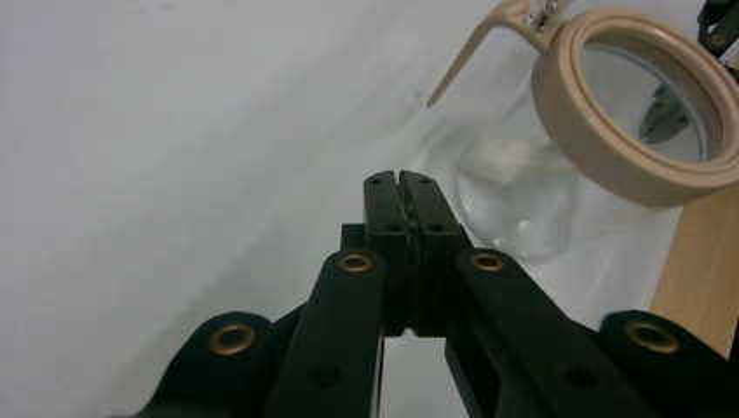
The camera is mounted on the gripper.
Between the jar at 523,209 and pixel 600,347, which is nearer the lens?
Answer: Pixel 600,347
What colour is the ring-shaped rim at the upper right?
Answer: Beige
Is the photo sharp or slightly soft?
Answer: Soft
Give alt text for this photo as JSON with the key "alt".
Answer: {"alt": "A black robotic gripper with closed jaws above a white surface, beside a clear container with a beige rim"}
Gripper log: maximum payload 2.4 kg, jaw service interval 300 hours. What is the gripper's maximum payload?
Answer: The gripper's maximum payload is 2.4 kg.
